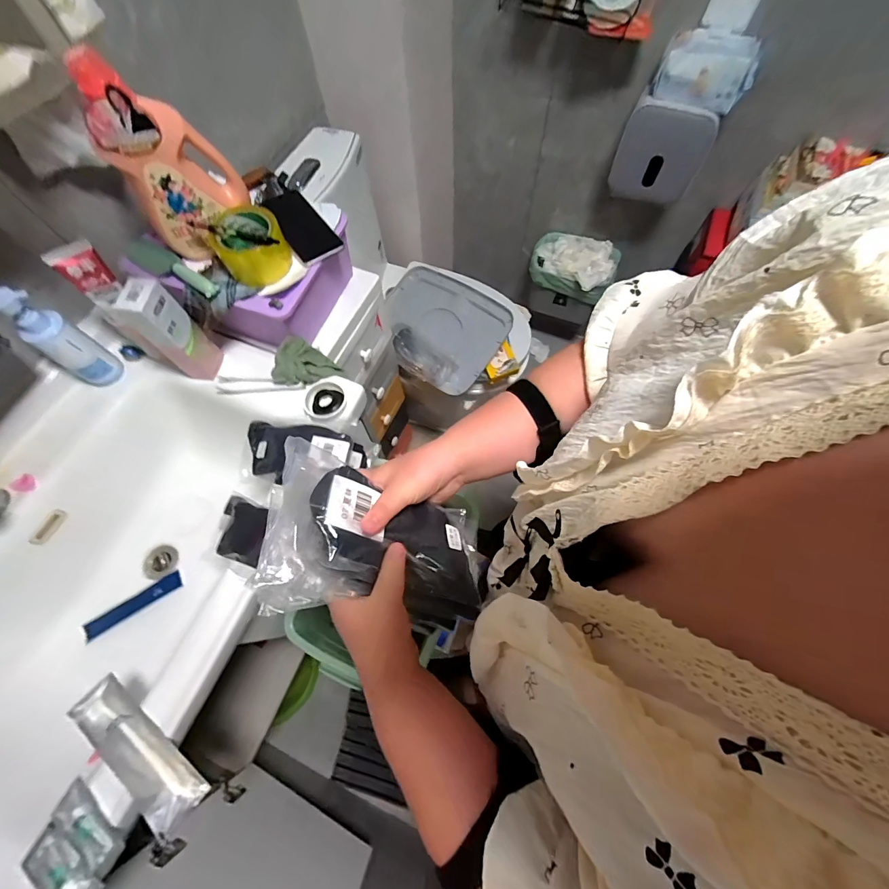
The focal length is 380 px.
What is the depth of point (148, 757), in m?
0.445
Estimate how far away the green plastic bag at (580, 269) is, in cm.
127.4
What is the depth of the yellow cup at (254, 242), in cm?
58.1
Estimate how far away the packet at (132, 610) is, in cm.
64.3
